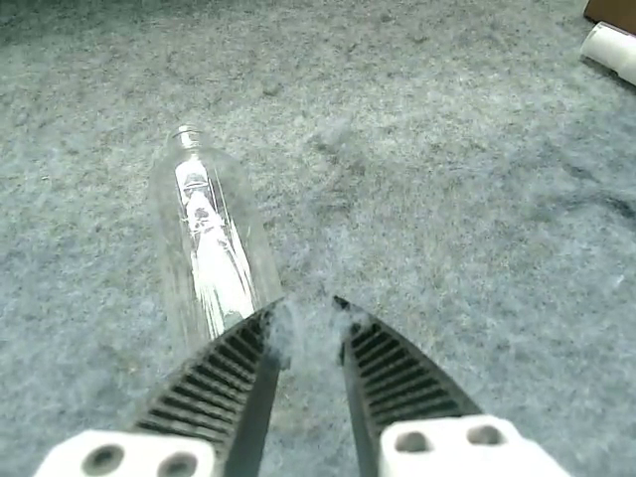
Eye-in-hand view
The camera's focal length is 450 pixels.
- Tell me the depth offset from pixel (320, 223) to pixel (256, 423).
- roughly -0.104 m
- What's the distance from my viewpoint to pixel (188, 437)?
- roughly 0.080 m
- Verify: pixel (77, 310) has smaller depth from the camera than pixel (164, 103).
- yes
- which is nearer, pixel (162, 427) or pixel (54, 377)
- pixel (162, 427)
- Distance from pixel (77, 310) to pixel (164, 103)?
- roughly 0.117 m
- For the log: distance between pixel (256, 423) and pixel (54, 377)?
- roughly 0.115 m
